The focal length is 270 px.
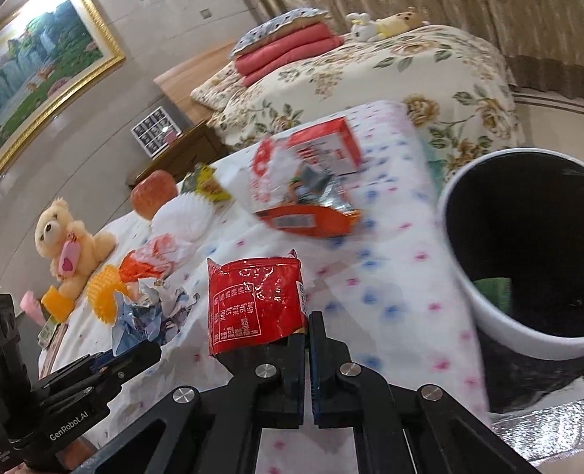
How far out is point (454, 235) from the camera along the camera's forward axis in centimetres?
18.4

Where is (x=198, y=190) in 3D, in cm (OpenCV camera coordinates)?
(-12.0, -6.0, 32.1)

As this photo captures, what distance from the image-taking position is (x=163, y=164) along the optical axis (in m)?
1.254

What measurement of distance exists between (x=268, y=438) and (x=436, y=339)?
100 millimetres

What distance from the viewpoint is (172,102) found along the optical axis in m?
1.440

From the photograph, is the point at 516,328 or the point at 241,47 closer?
the point at 516,328

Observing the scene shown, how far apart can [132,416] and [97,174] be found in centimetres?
164.6

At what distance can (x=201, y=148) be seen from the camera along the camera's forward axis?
1.365 m

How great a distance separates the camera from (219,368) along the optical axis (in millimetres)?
156

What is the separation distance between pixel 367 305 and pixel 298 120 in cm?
104.9

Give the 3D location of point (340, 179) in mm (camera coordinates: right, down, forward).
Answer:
(45, -55, 245)

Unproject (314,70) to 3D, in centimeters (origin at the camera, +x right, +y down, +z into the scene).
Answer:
(8.3, -66.5, 89.9)

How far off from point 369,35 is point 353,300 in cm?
129.4

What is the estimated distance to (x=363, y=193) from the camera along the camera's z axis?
19.8 centimetres

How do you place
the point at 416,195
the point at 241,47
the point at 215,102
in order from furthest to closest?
the point at 215,102
the point at 241,47
the point at 416,195

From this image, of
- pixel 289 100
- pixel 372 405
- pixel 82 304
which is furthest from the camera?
pixel 289 100

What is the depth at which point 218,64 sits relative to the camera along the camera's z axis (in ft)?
5.134

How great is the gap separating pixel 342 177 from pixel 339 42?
1.367 metres

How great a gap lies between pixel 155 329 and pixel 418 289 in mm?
171

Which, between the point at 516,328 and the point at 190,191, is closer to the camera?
the point at 516,328

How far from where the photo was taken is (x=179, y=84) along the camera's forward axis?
4.609 ft

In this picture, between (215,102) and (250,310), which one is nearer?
(250,310)

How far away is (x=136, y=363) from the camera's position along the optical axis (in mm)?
142
